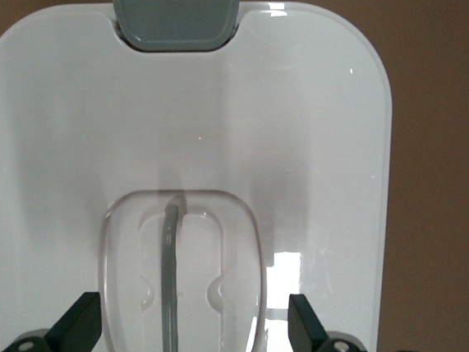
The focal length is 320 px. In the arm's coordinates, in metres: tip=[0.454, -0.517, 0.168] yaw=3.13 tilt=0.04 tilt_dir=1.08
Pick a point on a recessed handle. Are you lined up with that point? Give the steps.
Recessed handle: pixel (173, 294)
Where the gripper would land: (197, 290)
Offset right in the picture ≈ -0.014 m
Offset up in the picture ≈ -0.002 m
Picture right, in the arm's axes = (cos(yaw), sin(yaw)) = (cos(3.13), sin(3.13)) = (-1.000, 0.012)
Picture up, in the arm's axes = (-sin(yaw), cos(yaw)) = (-0.012, -1.000)
Move = offset right × picture right + offset up × picture up = -0.014 × (-1.000, 0.012) + (-0.002) × (-0.012, -1.000) = (0.014, 0.002) m
Goal = tip + move = (0.454, -0.517) + (0.014, 0.002) = (0.468, -0.515) m
Length of the move = √(0.014² + 0.002²) = 0.014 m
Lined up (within 0.02 m)? 0.014 < 0.02, so yes
